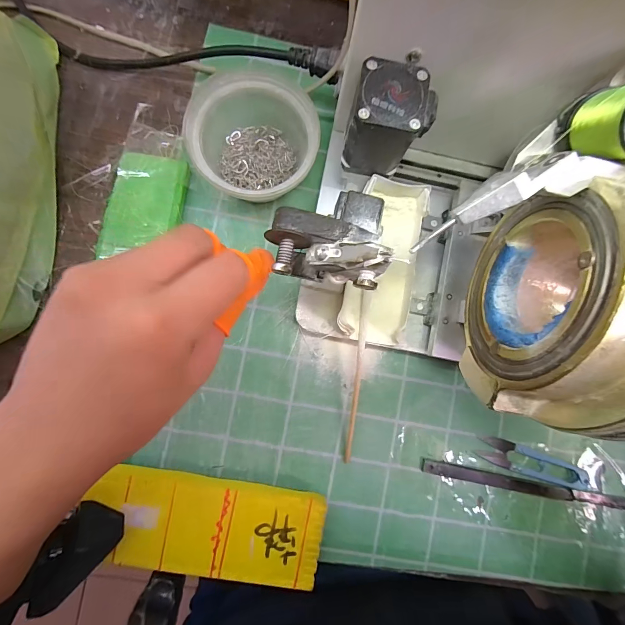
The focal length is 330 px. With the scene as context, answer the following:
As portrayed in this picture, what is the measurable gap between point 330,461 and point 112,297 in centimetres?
22.9

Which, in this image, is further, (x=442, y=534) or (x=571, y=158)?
(x=442, y=534)

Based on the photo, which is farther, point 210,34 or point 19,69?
point 210,34

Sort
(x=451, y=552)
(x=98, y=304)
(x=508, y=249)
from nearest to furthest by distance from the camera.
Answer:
1. (x=98, y=304)
2. (x=508, y=249)
3. (x=451, y=552)

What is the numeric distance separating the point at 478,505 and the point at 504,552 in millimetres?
46

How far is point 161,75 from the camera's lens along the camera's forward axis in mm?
294

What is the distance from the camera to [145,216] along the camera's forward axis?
0.902 feet

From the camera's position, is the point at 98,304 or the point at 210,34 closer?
the point at 98,304

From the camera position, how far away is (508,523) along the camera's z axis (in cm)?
29.2

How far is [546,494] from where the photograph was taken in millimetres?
287

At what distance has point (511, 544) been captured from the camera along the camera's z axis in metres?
0.29

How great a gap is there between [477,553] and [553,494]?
0.09 meters

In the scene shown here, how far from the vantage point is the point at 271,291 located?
0.29 m

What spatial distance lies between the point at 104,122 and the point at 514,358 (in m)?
0.36

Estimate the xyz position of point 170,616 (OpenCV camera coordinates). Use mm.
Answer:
(-133, 286, 307)

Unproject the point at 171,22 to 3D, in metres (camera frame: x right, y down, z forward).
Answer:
(-0.130, -0.267, 0.301)

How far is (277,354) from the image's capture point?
0.28 m

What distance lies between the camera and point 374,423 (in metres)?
0.29

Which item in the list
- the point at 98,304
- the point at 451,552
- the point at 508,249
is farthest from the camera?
the point at 451,552

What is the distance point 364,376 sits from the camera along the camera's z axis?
292mm

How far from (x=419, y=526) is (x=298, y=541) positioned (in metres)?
0.11

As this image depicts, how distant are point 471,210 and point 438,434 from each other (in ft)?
0.74

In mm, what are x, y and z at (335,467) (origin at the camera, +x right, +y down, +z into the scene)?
(20, 135, 284)
